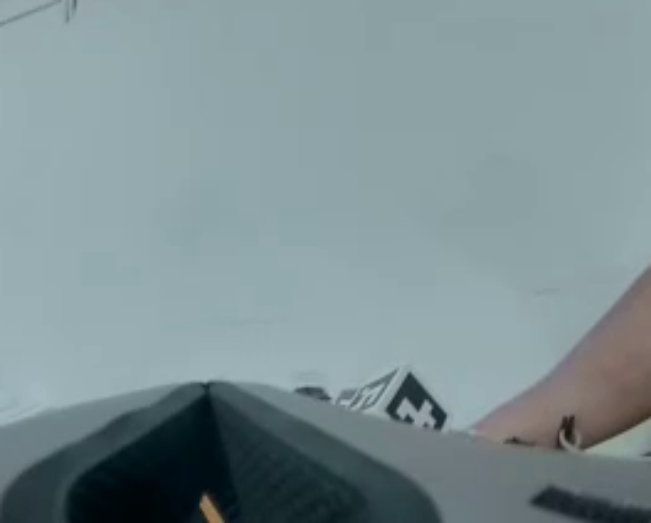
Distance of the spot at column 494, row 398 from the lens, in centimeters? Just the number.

88.5

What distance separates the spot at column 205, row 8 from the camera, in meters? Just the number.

0.865

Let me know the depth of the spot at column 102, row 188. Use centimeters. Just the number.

83.4

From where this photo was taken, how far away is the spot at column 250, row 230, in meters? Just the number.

0.856

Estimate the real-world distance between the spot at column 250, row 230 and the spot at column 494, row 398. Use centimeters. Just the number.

69.1

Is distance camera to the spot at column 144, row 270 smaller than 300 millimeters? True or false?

false

